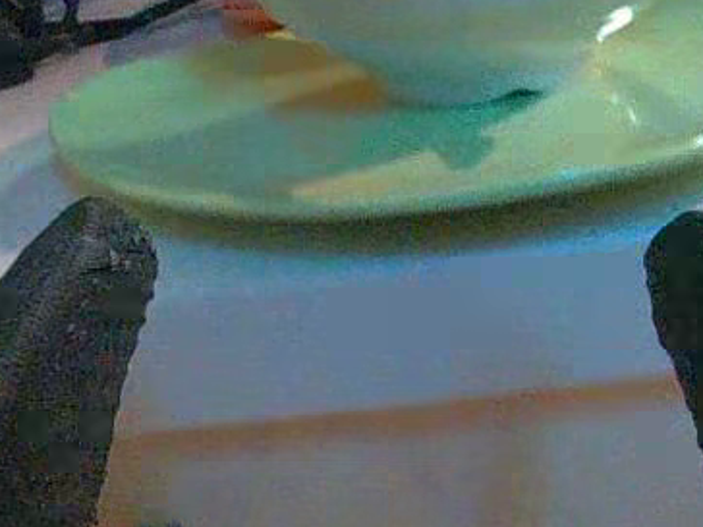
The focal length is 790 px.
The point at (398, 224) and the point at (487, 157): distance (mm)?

~29 millimeters

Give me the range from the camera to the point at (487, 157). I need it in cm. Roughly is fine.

Approximately 18 centimeters.

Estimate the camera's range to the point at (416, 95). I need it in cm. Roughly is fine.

About 22 centimeters.

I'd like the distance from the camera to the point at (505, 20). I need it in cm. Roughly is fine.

Around 19 centimeters.

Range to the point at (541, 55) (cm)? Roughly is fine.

I'd say 20 centimeters.

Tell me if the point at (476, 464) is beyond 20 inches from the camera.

no

